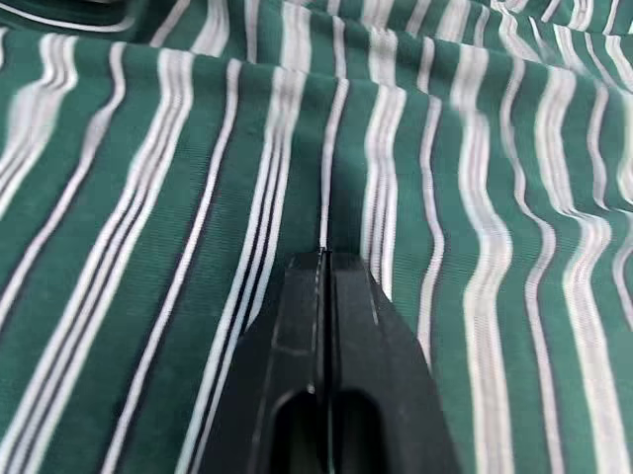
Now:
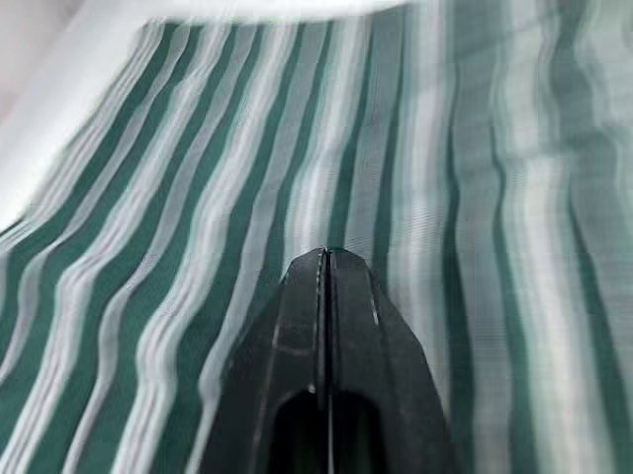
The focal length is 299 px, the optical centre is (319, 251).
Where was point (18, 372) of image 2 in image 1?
out of view
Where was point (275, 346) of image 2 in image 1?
on the gripper
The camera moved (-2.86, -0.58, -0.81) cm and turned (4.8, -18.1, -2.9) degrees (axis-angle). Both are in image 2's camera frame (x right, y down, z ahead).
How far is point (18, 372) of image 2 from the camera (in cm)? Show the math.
Match in image 1: out of view, so can't triangulate
Depth by eye ≈ 12.9 cm
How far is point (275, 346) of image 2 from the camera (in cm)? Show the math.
Match in image 1: it moves with the camera, so can't triangulate
Depth by eye ≈ 5.7 cm
